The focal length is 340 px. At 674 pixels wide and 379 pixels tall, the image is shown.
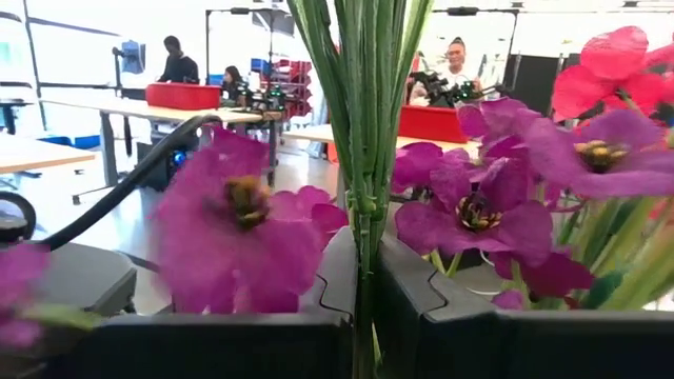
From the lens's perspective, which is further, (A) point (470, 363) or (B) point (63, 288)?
(B) point (63, 288)

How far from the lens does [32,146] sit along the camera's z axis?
1329 millimetres

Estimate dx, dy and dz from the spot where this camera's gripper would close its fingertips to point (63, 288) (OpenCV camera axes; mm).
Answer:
(-132, 28, 43)

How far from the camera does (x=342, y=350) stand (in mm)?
34

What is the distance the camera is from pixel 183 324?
3.5 centimetres

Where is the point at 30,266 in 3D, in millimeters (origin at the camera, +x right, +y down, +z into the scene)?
(-138, 37, 154)

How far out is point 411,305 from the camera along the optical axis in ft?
0.214

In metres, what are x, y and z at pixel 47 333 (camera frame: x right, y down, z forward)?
(-0.114, 0.059, 0.135)

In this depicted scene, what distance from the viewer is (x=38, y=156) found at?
1.207 m

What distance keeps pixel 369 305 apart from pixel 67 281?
0.482 ft

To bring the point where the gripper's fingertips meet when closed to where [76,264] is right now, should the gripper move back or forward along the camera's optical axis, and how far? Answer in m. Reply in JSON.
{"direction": "forward", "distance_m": 0.061}

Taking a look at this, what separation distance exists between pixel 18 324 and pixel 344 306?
0.480 ft

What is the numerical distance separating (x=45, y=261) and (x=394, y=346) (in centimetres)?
17.4

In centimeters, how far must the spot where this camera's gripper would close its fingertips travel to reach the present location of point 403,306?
4.0

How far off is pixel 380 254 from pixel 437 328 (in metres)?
0.033

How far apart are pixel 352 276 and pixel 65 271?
0.531 feet

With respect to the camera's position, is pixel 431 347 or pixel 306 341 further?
pixel 431 347

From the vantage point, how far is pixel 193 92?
278.9cm

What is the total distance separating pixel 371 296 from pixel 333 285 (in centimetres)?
2.9

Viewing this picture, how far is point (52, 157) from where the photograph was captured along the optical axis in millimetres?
1212

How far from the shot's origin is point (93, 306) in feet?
0.491

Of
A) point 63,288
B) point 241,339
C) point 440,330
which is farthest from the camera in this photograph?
point 63,288

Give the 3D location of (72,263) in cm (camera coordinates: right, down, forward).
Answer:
(-13.1, 3.9, 17.0)

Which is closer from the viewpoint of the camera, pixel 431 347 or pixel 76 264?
pixel 431 347

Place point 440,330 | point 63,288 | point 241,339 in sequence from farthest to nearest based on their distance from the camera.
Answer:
1. point 63,288
2. point 440,330
3. point 241,339

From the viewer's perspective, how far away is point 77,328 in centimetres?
13.8
